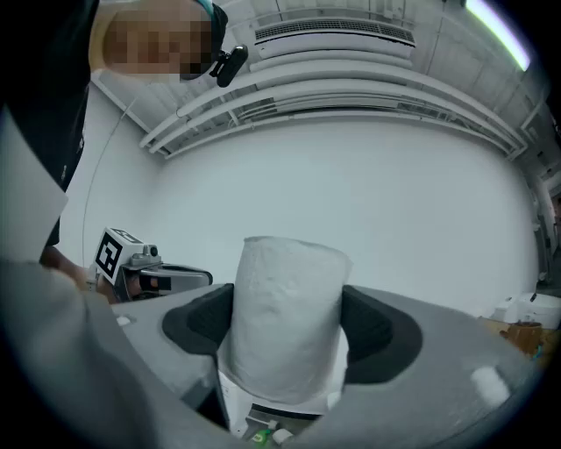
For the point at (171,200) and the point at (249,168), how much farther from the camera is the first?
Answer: 17.6 cm
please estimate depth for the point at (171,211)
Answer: 117.6 cm
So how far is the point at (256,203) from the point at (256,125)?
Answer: 95.5 cm
